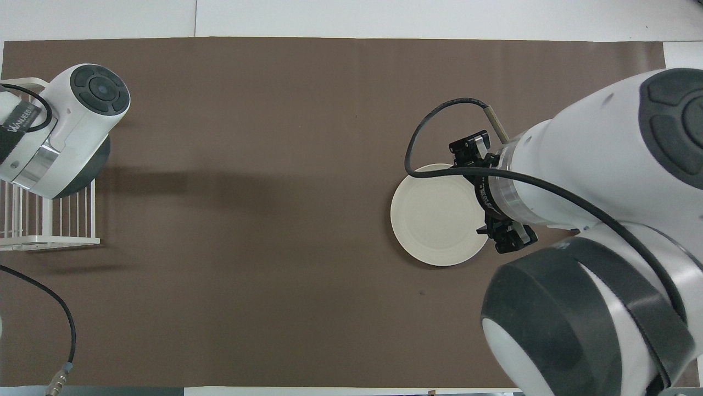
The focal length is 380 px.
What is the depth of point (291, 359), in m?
0.817
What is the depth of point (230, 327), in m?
0.827
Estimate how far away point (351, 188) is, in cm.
86.2
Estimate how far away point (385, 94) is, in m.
0.887
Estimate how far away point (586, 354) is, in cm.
19.7
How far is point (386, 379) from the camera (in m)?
0.812
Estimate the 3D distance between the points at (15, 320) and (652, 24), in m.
1.617
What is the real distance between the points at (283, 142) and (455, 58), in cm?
45.4
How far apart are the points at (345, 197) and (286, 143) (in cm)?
18.7
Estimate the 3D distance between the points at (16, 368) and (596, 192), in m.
1.108
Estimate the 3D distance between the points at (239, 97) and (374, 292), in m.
0.548
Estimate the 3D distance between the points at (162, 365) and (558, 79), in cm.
110.2
